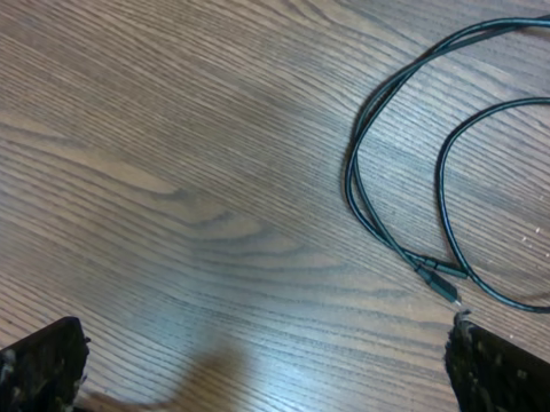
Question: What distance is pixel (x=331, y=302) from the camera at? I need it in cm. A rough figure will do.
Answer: 28 cm

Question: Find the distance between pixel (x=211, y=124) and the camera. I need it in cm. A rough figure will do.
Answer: 27 cm

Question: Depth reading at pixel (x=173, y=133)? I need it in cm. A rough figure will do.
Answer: 27 cm

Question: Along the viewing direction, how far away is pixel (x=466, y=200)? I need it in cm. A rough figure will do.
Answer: 26 cm

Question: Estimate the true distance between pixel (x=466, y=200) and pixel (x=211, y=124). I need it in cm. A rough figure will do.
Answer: 19 cm

